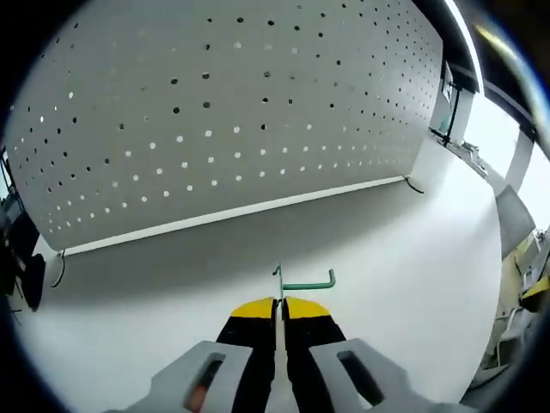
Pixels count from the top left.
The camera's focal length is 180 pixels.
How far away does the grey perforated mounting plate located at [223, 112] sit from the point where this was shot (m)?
0.133 m
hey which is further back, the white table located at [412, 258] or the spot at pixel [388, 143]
the spot at pixel [388, 143]
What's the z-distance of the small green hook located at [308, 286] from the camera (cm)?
15.3 cm
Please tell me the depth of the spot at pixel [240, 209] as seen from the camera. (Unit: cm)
21.5 cm
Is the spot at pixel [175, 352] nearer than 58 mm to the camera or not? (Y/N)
N
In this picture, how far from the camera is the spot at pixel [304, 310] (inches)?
3.3 in
